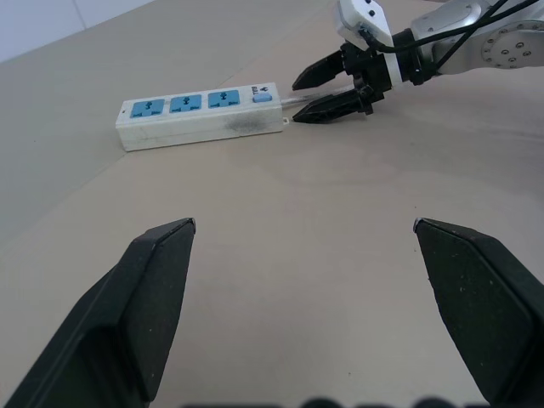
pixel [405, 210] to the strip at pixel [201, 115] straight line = 0.219 m
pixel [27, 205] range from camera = 0.304 m
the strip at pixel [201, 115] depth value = 0.347 m
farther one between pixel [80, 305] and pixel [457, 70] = pixel [457, 70]
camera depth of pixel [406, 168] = 0.311 m
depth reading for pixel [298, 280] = 0.235 m
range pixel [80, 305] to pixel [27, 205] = 0.307 m
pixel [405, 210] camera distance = 0.276 m
